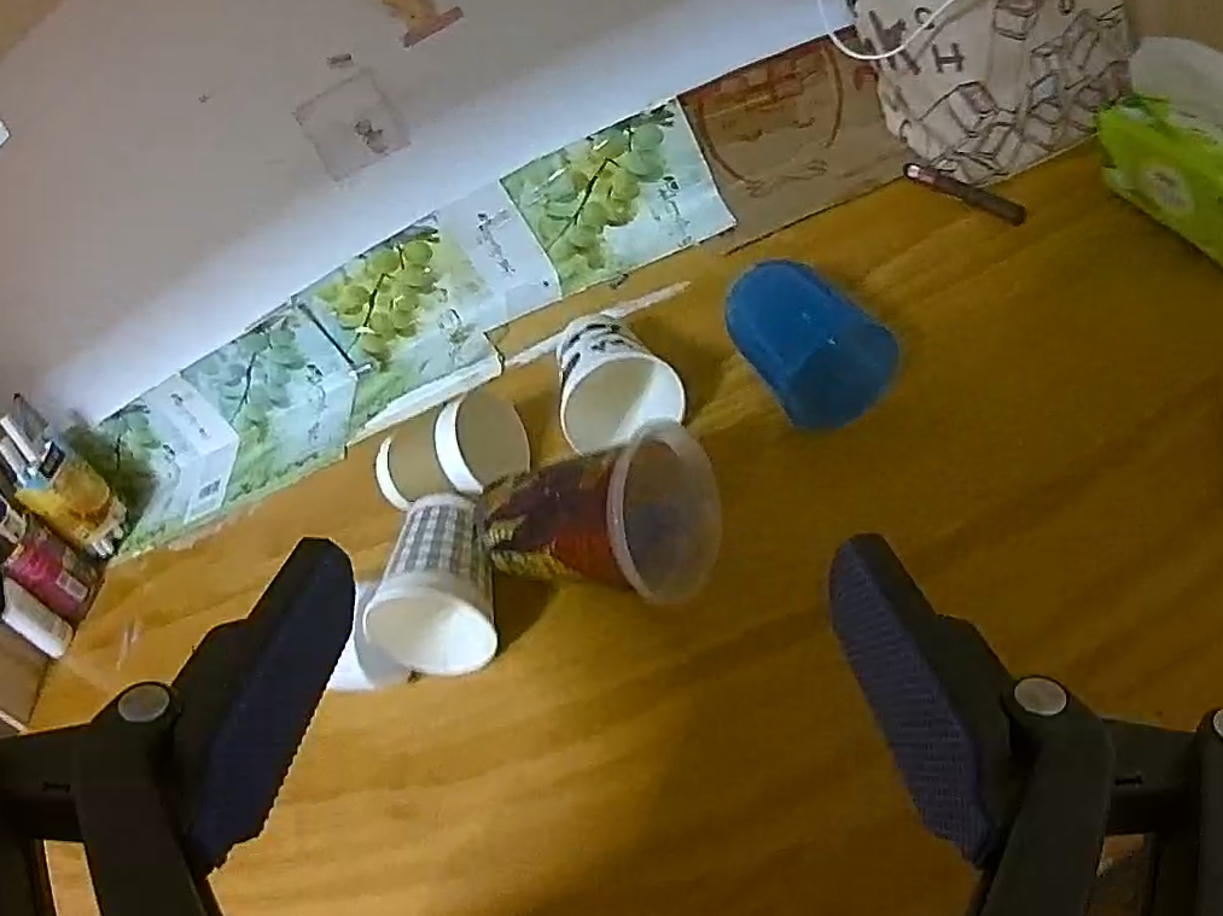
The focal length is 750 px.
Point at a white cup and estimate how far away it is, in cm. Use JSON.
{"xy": [619, 385], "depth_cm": 43.1}
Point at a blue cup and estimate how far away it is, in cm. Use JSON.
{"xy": [821, 351], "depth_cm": 36.7}
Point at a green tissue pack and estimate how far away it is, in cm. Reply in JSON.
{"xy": [1149, 167], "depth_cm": 35.5}
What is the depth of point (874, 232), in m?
0.50
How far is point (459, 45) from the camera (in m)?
0.52
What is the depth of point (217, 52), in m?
0.48
